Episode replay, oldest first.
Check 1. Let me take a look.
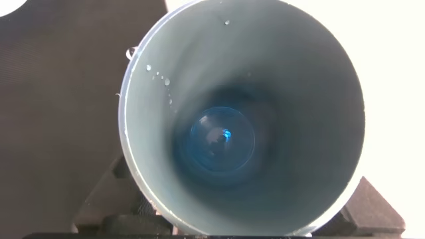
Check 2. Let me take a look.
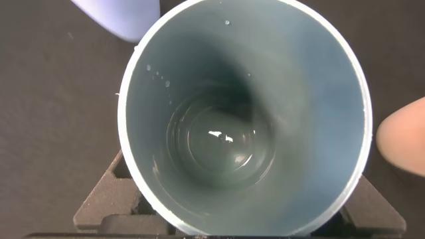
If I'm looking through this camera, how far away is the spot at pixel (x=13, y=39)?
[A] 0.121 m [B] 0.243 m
B
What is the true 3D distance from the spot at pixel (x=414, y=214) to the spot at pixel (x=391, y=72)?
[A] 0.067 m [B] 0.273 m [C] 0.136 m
C
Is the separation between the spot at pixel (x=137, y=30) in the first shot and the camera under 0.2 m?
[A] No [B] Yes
A
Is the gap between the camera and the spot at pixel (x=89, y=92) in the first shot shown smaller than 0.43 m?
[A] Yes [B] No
A
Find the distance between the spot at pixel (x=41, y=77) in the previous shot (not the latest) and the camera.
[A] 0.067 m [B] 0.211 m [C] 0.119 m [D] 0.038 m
B
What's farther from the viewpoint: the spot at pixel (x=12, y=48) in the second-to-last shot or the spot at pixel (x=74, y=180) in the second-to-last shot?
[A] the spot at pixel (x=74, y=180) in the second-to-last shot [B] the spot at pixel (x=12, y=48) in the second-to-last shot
A
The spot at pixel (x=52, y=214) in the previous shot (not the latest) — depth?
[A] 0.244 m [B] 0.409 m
A
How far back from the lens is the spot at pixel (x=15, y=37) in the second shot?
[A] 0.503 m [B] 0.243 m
B
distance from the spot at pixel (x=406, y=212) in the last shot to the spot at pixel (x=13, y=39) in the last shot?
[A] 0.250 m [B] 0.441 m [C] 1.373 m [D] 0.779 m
B
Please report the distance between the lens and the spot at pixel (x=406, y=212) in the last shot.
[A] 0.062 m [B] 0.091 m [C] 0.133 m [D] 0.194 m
D
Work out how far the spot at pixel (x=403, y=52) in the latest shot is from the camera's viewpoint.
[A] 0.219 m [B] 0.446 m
A
